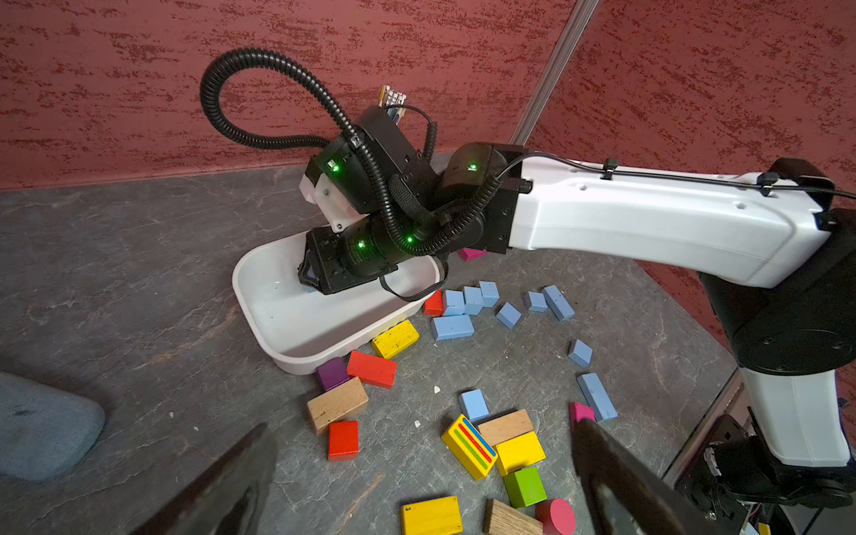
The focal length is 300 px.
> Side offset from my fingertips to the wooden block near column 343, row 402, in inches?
left by 3.5
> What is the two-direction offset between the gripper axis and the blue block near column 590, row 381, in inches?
right by 9.8, down by 10.3
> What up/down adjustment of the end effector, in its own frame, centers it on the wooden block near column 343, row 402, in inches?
down by 7.3
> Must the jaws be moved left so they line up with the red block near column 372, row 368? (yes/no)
yes
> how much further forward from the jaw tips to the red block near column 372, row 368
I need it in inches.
8.6
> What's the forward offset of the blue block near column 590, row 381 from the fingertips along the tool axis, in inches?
10.5
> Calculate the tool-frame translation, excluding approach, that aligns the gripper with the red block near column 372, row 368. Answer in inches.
left by 2.5, down by 7.5
